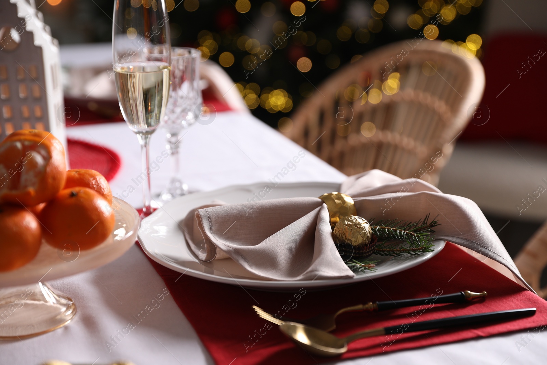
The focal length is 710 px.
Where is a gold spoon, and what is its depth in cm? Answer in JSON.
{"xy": [341, 345], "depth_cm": 52.4}
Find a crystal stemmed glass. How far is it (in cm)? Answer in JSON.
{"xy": [180, 112], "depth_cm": 79.7}
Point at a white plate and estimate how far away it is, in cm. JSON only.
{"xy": [230, 272], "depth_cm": 59.9}
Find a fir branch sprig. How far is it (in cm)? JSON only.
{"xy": [397, 240], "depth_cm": 62.8}
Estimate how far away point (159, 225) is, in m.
0.674
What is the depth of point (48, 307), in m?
0.567
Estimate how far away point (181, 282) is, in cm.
61.1
